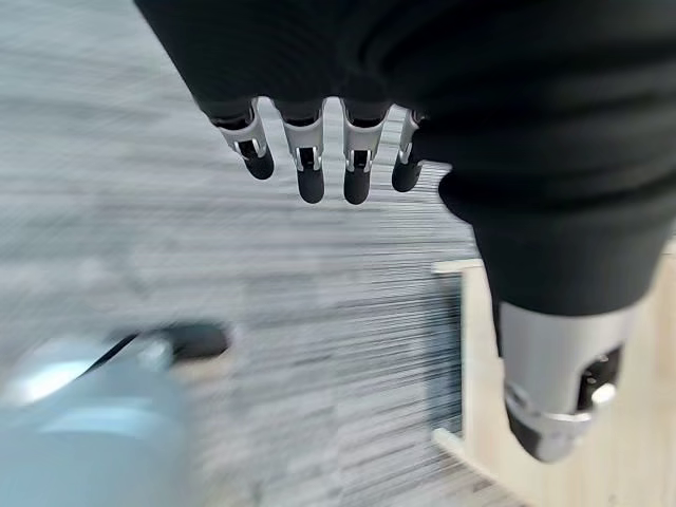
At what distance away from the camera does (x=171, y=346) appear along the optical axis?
49.9 cm

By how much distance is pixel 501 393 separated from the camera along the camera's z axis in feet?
1.934

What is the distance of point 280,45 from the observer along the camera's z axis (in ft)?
0.213

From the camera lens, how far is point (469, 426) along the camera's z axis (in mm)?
650

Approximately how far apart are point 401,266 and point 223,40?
0.632 metres

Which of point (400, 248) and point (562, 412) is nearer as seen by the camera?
point (562, 412)

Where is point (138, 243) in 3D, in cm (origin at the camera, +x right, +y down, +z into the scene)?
(-30.6, -4.2, 48.9)

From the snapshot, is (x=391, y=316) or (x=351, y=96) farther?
(x=391, y=316)

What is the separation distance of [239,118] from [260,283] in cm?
46.7

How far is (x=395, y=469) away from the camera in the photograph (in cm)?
67.7

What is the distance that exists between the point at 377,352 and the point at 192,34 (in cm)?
63.4

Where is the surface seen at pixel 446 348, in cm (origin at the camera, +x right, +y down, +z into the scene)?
(22.2, 17.0, 73.5)

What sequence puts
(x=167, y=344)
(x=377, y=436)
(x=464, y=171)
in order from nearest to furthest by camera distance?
1. (x=464, y=171)
2. (x=167, y=344)
3. (x=377, y=436)

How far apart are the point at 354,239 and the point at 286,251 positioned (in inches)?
5.34

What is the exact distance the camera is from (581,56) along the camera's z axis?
0.143 ft

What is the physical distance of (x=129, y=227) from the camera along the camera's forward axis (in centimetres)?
48.4

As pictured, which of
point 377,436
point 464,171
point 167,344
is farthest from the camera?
point 377,436

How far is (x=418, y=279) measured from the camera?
70.0cm

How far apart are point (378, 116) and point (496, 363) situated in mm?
592

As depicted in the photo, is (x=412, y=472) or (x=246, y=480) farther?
(x=412, y=472)

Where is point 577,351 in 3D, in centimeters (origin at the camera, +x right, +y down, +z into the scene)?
(4.7, 1.6, 6.7)

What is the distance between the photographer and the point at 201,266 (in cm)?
52.0

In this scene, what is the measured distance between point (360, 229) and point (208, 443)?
444mm
